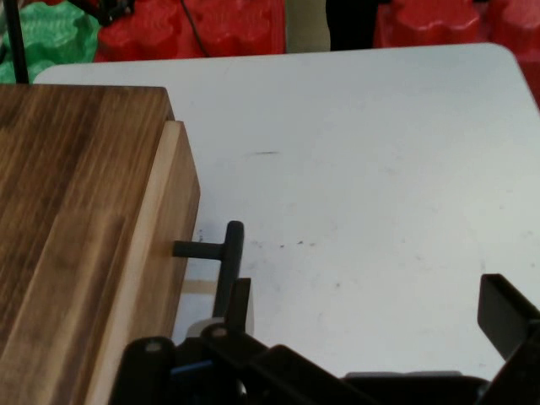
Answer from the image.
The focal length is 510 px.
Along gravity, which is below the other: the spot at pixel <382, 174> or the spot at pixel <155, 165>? the spot at pixel <382, 174>
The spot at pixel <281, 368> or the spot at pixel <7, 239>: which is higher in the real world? the spot at pixel <281, 368>
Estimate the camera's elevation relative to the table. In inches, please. ~16.3 inches
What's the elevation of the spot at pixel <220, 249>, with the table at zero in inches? ~2.6 inches
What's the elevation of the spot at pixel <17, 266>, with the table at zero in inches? ~5.4 inches
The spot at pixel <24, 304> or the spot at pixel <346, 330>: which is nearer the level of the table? the spot at pixel <346, 330>
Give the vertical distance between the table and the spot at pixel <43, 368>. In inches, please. ~5.3 inches
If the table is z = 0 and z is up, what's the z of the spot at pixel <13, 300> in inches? ~5.4 inches
